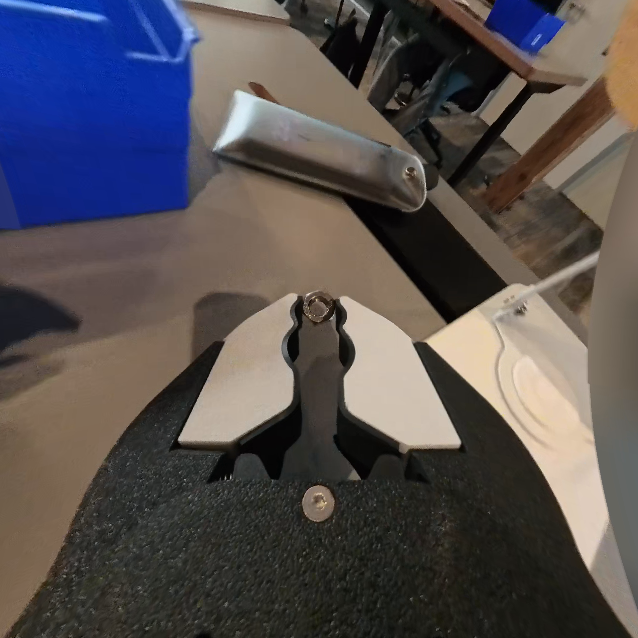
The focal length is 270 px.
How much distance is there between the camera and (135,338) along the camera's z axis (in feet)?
0.486

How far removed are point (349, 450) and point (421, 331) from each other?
164 mm

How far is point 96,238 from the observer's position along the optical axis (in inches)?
6.57

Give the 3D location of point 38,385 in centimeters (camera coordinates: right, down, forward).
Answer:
(-13.2, 3.1, 12.5)

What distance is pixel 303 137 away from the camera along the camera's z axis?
26.0 cm

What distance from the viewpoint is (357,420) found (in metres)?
0.068

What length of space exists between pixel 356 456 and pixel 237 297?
0.442ft

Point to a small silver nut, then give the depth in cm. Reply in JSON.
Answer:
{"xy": [317, 308], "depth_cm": 14.1}

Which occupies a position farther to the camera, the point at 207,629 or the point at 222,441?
the point at 222,441

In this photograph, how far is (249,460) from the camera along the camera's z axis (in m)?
0.058

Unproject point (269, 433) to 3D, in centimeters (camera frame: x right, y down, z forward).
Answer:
(-1.2, 2.8, 6.6)

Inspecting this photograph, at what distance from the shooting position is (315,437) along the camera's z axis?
0.155 metres

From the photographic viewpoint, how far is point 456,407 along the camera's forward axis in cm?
7.0

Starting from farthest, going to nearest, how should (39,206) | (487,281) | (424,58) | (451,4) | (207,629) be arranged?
1. (424,58)
2. (451,4)
3. (487,281)
4. (39,206)
5. (207,629)

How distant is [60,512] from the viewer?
109 millimetres

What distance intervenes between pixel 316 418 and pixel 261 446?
0.099 m

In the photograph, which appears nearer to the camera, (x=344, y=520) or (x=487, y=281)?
(x=344, y=520)

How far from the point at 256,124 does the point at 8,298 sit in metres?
0.226
